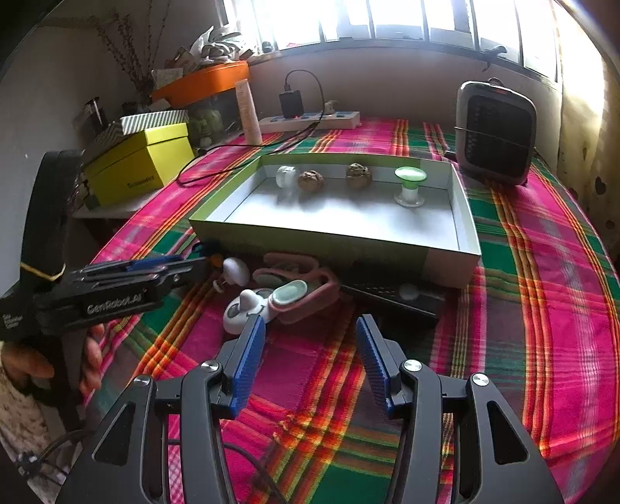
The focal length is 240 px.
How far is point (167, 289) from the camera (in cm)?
13.7
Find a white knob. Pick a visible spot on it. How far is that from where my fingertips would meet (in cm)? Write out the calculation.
Where the fingertips would meet: at (309, 326), depth ≈ 12.9 cm
White knob: at (235, 271), depth ≈ 17.1 cm
Forward = object depth − fingertip depth = 17.1 − 12.9 = 4.2 cm
Right of the fingertips ≈ -5.5 cm
Down from the fingertips ≈ -2.8 cm
Straight-line distance = √(forward² + right² + down²) = √(4.2² + (-5.5)² + (-2.8)²) = 7.5 cm
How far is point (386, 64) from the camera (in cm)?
41.9
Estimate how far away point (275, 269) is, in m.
0.173
